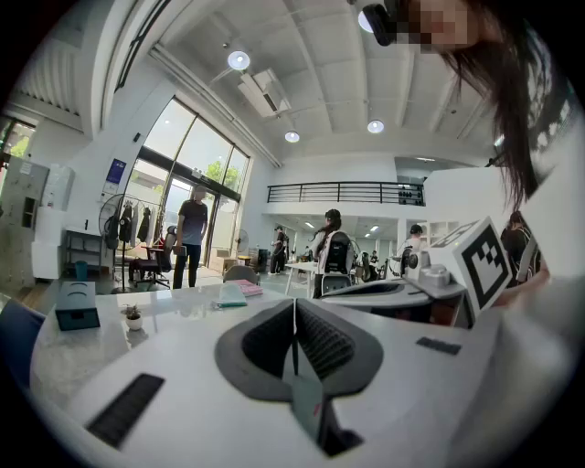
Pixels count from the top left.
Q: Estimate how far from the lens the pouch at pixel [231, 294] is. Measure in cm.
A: 68.2
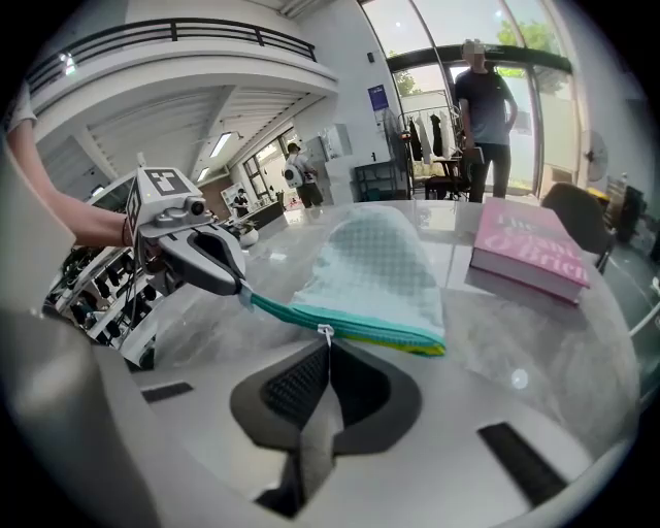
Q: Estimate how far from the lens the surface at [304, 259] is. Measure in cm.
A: 29.9
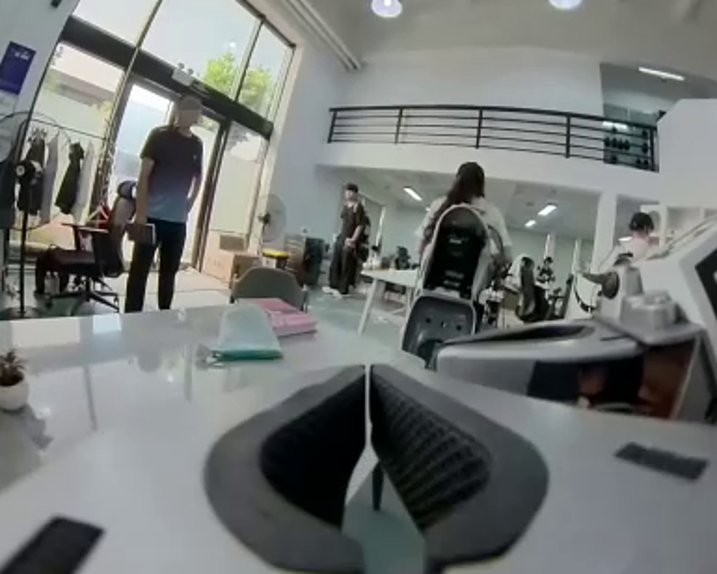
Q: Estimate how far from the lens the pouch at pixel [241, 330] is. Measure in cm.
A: 65.4
